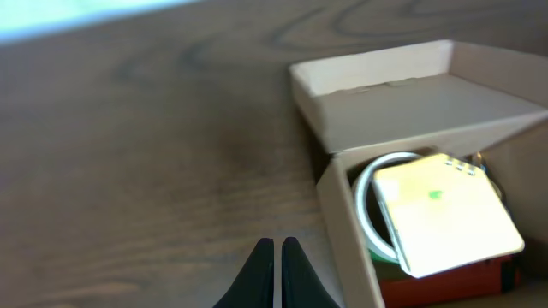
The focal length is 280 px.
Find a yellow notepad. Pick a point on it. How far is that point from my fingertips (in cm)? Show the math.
Where the fingertips would meet: pixel (274, 252), depth: about 9.5 cm
Yellow notepad: pixel (454, 230), depth: about 19.3 cm
Forward = object depth - fingertip depth = 19.3 - 9.5 = 9.8 cm
Right of the fingertips: about 12.5 cm
Down from the fingertips: about 2.0 cm
Distance = sqrt(forward^2 + right^2 + down^2) = sqrt(9.8^2 + 12.5^2 + 2.0^2) = 16.0 cm
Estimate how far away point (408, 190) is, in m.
0.206
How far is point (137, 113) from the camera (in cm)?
32.0
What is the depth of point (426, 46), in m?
0.320
